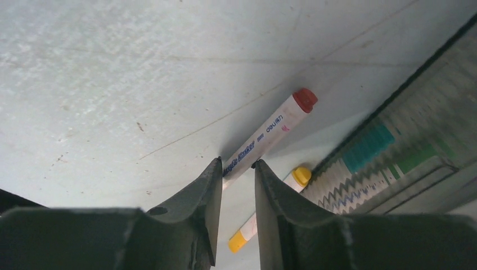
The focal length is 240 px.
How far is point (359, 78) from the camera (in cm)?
11.9
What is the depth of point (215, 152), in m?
0.149
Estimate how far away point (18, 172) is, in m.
0.149
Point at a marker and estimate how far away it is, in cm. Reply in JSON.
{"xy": [295, 109], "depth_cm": 11.4}
